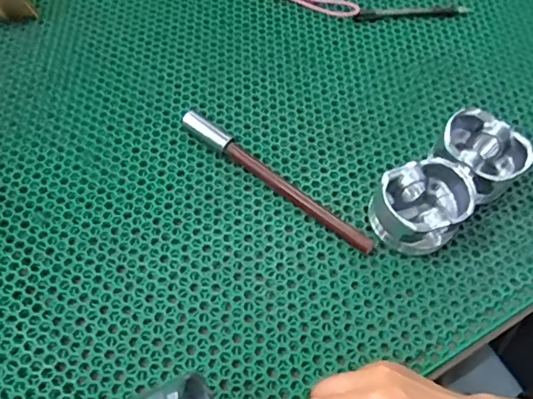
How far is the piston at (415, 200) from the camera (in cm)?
45.8
